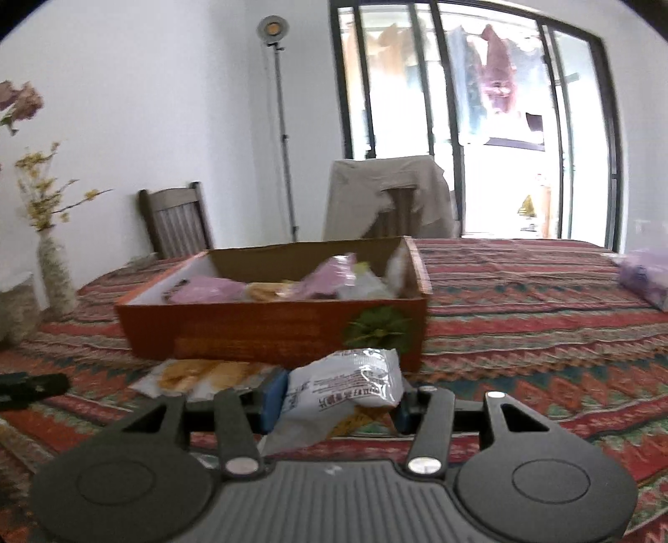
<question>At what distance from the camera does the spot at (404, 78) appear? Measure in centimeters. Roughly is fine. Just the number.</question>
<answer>177</answer>
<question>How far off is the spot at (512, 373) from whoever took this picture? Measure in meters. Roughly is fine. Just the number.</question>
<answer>0.23</answer>
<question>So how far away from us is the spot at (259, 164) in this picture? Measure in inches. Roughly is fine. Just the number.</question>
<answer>74</answer>
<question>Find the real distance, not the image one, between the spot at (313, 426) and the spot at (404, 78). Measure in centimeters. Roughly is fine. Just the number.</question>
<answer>239</answer>
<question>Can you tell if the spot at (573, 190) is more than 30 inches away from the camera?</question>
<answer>Yes</answer>
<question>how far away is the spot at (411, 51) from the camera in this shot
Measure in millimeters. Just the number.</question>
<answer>1719</answer>
